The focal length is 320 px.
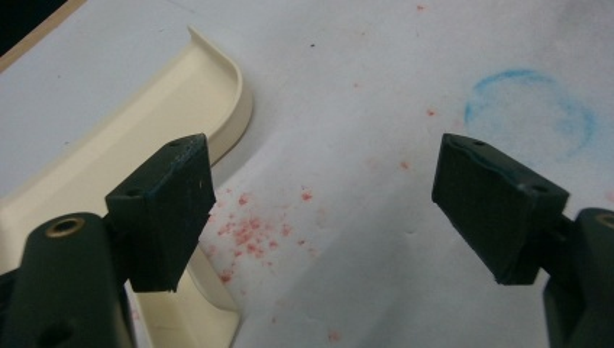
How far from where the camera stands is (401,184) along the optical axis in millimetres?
134

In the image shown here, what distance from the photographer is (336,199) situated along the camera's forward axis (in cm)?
14.0

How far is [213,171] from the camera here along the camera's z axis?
6.61 inches

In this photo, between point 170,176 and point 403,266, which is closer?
point 170,176

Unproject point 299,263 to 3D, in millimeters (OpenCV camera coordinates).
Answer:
(-3, 37, 133)

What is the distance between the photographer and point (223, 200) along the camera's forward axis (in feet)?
0.518

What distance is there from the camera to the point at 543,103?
0.131m

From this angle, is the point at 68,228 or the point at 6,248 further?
the point at 6,248

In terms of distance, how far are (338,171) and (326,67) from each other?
0.067m

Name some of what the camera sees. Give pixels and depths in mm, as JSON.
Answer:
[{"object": "dustpan", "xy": [109, 145], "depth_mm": 202}]

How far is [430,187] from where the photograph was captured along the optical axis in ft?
0.426

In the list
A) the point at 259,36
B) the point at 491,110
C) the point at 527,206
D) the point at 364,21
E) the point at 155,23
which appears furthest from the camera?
the point at 155,23

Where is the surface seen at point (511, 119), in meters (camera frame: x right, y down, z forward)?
(0.087, -0.023, 0.132)

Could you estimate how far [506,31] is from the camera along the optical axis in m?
0.152

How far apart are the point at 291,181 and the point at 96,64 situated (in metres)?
0.218

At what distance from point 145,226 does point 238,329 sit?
0.076 meters

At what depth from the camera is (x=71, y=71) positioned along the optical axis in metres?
0.262

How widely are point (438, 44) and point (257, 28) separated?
118mm
